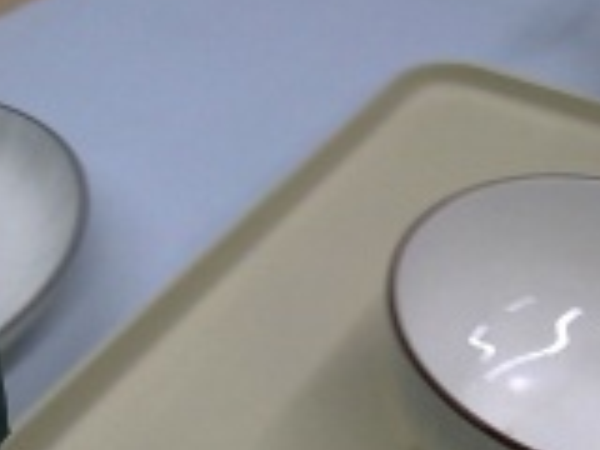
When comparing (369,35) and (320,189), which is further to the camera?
(369,35)

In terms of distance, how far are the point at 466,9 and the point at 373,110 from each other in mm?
154

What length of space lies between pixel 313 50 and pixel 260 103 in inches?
2.53

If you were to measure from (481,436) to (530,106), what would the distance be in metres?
0.265

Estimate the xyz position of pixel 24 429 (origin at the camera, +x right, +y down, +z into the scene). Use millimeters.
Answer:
(-83, 62, 244)

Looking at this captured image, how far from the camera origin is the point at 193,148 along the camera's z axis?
38.7cm

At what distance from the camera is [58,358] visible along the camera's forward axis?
11.17 inches

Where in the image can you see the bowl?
[598, 354]

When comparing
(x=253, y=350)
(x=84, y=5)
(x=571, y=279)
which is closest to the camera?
(x=571, y=279)

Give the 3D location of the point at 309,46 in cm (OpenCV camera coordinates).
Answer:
(0.6, -9.8, 46.8)

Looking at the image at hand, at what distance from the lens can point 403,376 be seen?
0.666ft

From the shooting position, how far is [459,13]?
0.504 m

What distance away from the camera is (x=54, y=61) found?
0.450m

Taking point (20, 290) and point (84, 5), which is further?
point (84, 5)

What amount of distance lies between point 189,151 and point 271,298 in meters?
0.108

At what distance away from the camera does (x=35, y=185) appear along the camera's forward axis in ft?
1.086

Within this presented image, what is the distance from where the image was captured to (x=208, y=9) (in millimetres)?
503

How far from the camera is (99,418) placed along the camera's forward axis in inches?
10.25
